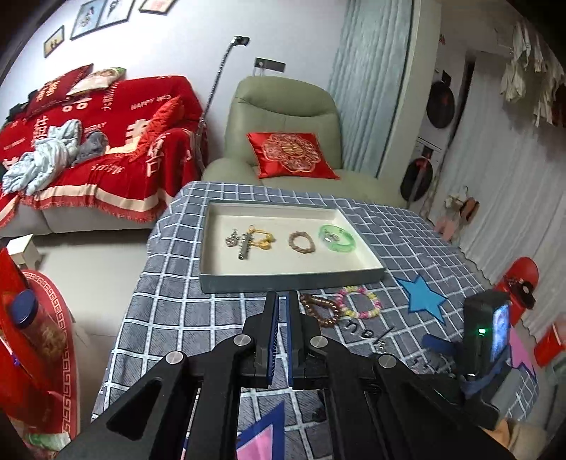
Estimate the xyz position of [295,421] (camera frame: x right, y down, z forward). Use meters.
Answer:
(0.010, 0.174, 0.159)

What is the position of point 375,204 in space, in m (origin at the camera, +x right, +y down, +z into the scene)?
(0.296, -0.123, 0.668)

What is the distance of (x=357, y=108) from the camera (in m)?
1.259

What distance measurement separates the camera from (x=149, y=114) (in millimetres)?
1069

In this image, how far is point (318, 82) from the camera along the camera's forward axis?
1.545 meters

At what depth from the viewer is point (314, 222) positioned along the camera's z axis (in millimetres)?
483

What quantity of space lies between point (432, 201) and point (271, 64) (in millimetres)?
2285

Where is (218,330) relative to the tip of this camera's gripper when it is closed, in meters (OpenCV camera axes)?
(-0.078, 0.069, 0.103)

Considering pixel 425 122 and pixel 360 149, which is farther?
pixel 425 122

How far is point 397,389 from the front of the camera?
51mm

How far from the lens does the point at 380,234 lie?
0.503 metres

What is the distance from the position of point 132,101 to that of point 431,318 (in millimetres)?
1841

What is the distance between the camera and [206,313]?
250 millimetres

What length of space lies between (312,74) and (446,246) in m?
1.781

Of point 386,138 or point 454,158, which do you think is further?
point 454,158

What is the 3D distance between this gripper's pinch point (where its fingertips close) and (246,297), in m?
0.165

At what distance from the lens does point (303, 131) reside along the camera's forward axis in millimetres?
1269

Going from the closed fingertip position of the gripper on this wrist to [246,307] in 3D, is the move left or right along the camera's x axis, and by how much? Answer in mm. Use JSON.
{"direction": "left", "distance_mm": 50}

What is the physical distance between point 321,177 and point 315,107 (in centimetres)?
63.0

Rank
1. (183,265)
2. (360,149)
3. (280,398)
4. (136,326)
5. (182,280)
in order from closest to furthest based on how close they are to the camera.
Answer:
(280,398) → (136,326) → (182,280) → (183,265) → (360,149)

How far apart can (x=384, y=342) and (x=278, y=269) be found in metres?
0.191

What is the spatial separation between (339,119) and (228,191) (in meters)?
1.319

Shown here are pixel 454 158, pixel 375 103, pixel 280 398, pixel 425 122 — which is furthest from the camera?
pixel 454 158

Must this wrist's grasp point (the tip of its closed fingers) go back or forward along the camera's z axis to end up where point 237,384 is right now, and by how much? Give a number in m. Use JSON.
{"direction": "back", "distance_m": 0.069}

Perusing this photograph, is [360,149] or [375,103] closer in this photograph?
[375,103]

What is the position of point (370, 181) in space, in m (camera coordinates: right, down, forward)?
(0.470, -0.335, 1.107)

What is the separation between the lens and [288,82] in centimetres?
117.3
